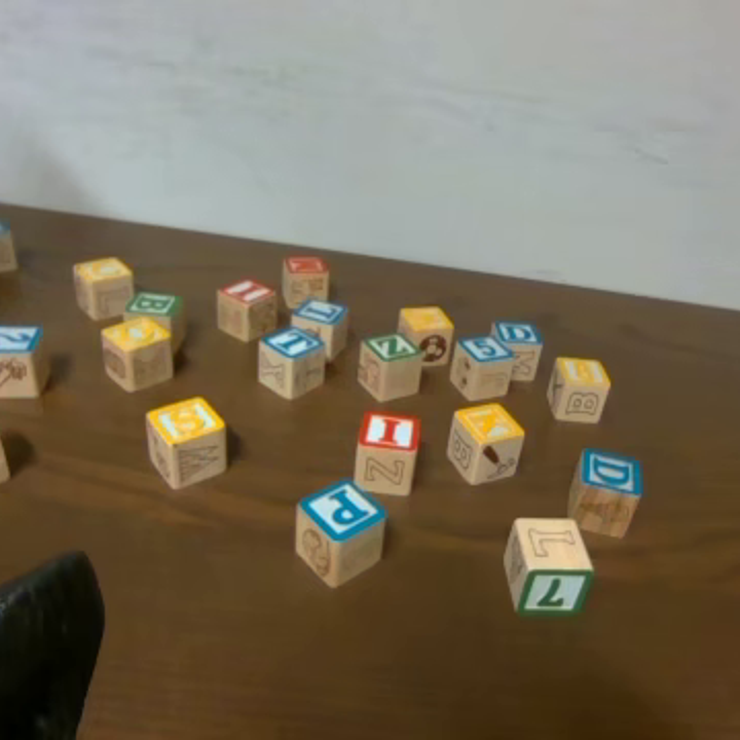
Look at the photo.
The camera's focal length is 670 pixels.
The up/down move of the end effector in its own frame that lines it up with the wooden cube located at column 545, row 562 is 0.124 metres down.
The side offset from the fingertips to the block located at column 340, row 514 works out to 0.041 metres to the left.
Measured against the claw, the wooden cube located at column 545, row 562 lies right.
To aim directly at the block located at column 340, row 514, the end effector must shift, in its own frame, down.
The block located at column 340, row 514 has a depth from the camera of 0.293 metres.
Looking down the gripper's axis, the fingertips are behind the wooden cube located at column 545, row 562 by 0.154 metres.
